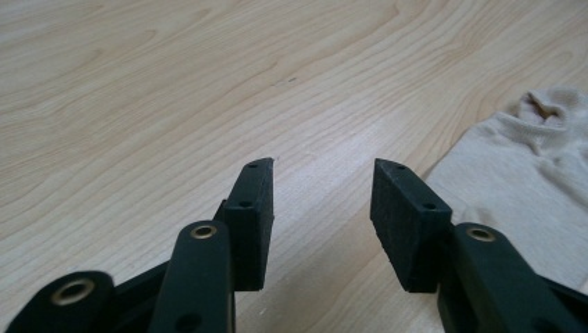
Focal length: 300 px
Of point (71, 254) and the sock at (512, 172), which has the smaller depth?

point (71, 254)

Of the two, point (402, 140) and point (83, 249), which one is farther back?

point (402, 140)

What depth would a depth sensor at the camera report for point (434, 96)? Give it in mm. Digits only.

201

